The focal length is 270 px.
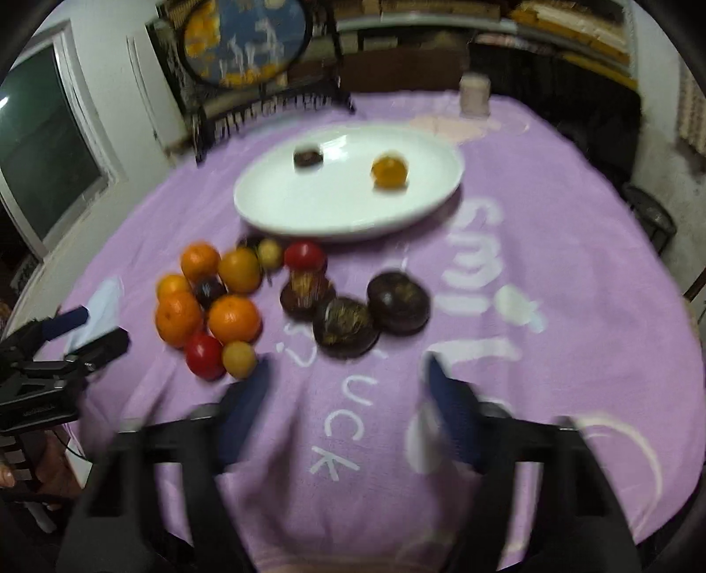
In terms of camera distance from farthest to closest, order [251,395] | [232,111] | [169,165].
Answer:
[169,165]
[232,111]
[251,395]

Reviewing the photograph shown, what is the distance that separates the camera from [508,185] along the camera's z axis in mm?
255

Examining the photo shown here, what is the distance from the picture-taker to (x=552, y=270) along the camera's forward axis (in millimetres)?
177

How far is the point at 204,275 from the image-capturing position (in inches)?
8.77

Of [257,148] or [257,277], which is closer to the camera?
[257,277]

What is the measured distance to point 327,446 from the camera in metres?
0.13

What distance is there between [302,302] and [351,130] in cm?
29.9

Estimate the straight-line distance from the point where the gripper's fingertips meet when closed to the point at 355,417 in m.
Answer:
0.04

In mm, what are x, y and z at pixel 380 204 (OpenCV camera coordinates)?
(30, -82, 258)

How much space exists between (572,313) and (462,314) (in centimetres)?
9.1

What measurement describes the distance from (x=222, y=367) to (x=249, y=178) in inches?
9.33

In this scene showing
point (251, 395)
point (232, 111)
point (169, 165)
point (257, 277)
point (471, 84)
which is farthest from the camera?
point (169, 165)

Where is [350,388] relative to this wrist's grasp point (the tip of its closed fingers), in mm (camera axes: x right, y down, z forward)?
(-1, 24, 27)

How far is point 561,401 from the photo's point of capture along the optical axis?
0.12m

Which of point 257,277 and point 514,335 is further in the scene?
point 257,277

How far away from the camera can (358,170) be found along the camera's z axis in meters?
0.31

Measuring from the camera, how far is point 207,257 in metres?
0.22

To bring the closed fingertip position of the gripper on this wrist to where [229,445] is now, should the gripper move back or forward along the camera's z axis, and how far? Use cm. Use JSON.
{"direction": "back", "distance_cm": 6.0}

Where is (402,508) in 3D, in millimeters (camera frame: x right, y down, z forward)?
(26, 112, 102)

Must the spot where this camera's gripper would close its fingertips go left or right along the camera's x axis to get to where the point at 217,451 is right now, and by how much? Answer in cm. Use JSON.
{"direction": "left", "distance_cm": 4.1}

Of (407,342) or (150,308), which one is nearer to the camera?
(407,342)

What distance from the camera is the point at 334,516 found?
0.340ft

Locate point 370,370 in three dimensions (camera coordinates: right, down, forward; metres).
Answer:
(0.013, 0.050, 0.162)

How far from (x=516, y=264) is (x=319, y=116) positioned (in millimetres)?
581

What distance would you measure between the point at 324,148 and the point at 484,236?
0.26 meters

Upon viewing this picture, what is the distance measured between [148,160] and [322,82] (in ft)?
3.82

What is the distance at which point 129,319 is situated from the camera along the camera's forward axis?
0.22 metres
